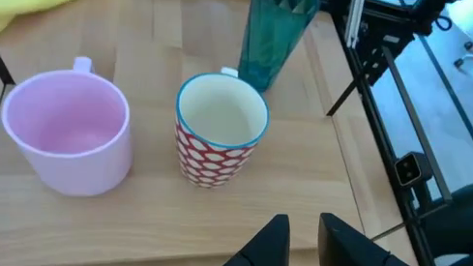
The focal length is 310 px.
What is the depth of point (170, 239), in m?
0.313
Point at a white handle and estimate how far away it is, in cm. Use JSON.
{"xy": [82, 66], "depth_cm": 27.8}
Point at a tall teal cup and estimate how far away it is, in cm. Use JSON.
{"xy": [282, 14], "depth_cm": 41.1}
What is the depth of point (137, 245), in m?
0.300
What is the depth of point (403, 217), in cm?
49.4
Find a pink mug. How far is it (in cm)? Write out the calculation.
Position in the image: (65, 109)
Edge pixels: (37, 74), (116, 185)
Span in pixels = sqrt((116 - 37)**2 + (185 - 74)**2) = 136 px
Actual span ~ 11.4 cm
Distance = focal length * actual span / span in pixels = 310 * 11.4 / 136 = 26.0 cm
